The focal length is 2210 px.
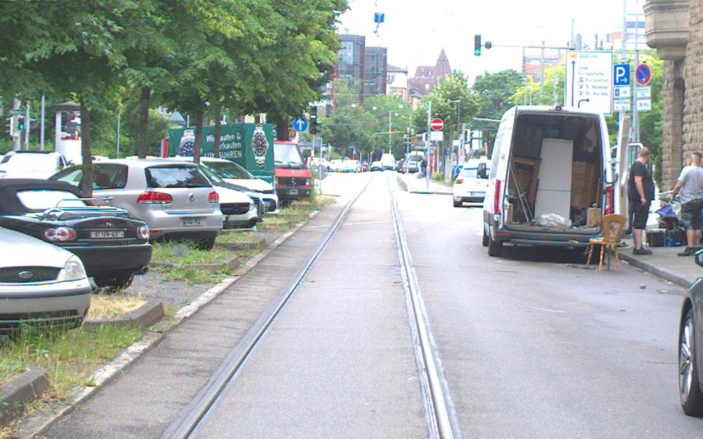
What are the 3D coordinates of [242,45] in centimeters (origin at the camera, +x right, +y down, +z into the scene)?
(-183, -291, 3721)

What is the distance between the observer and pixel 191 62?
102ft

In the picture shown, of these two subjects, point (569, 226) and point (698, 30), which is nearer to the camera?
point (569, 226)

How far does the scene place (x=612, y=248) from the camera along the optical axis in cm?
3454

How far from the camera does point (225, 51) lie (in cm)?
3668

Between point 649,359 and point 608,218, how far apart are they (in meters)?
19.0

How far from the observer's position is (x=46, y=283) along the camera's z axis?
16217 millimetres

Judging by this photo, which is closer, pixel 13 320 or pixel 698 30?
pixel 13 320

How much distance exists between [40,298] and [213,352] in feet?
6.51

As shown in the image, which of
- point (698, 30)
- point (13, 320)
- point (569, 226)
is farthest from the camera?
point (698, 30)

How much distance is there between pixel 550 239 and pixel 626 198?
4.64ft

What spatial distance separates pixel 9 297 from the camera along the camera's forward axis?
51.9 ft

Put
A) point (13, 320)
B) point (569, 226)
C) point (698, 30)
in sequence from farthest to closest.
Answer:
point (698, 30) → point (569, 226) → point (13, 320)

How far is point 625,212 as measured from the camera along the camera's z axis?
36.3 meters

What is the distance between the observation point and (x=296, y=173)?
61.8 m

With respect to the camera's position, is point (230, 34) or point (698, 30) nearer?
point (230, 34)

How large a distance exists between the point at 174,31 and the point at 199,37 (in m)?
6.41

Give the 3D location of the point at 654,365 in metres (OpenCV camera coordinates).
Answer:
(2.41, 1.15, 17.58)

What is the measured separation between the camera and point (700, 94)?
51.7 metres

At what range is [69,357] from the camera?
1597cm

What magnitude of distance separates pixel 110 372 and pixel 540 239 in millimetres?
21567

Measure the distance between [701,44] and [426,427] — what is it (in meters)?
37.8

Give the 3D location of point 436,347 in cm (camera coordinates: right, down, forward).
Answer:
(71, 106, 1853)
